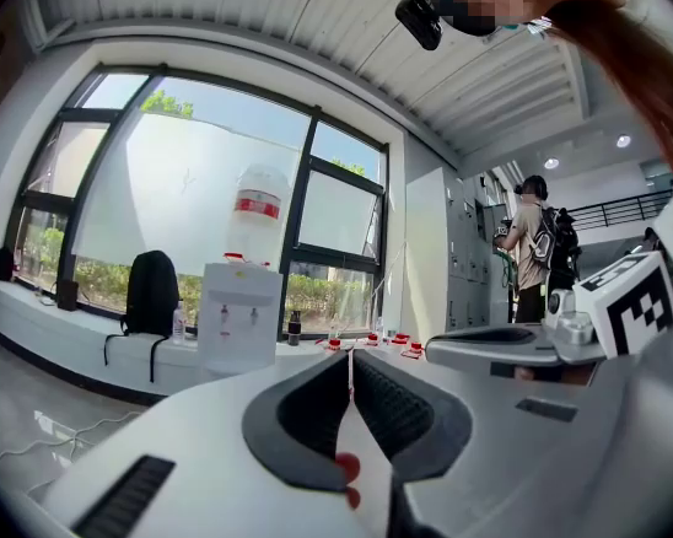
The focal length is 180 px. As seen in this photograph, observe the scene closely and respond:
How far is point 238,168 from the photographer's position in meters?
1.260

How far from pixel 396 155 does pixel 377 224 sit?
836mm

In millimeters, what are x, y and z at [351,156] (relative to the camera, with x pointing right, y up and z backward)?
(154, 1200, -1775)

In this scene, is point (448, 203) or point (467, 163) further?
point (467, 163)

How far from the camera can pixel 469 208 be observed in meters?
1.392

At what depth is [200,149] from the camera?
1116mm

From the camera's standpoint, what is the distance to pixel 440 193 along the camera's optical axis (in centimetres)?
125.6

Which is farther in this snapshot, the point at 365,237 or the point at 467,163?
the point at 467,163

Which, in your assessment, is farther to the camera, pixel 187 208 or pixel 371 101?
pixel 371 101

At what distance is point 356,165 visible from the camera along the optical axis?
1.793 m

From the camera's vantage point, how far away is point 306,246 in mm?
1431

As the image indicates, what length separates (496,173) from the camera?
4224mm

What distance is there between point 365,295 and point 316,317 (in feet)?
1.729

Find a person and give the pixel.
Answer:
(528, 248)

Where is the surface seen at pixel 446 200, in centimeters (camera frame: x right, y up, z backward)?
(83.2, 51.4, -121.6)

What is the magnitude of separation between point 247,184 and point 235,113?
1245 millimetres

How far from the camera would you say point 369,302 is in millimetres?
1761

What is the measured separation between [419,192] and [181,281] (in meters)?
1.984
